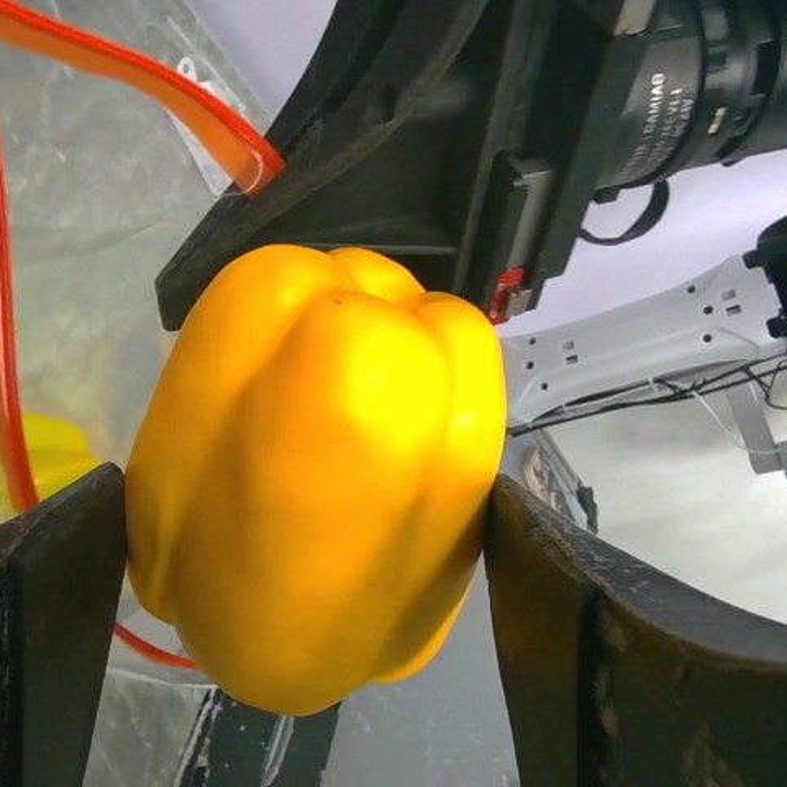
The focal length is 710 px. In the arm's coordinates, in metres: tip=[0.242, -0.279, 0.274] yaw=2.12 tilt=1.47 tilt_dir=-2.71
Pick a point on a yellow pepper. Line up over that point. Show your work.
Yellow pepper: at (312, 466)
Going straight down, the gripper lands at: (308, 480)
Error right in the image ≈ -0.027 m
Error up in the image ≈ -0.014 m
Image right, in the arm's axes = (cos(yaw), sin(yaw)) = (cos(2.12), sin(2.12)) = (-0.522, 0.853)
Image up, in the arm's axes = (-sin(yaw), cos(yaw)) = (-0.853, -0.522)
Move = error right · image right + error up · image up = -0.027 · (-0.522, 0.853) + (-0.014) · (-0.853, -0.522) = (0.026, -0.016) m
Target = tip + move = (0.242, -0.279) + (0.026, -0.016) = (0.268, -0.295) m
Distance to move = √(0.026² + (-0.016)²) = 0.031 m
Lined up to begin with (within 0.02 m)? 0.031 ≥ 0.02, so no
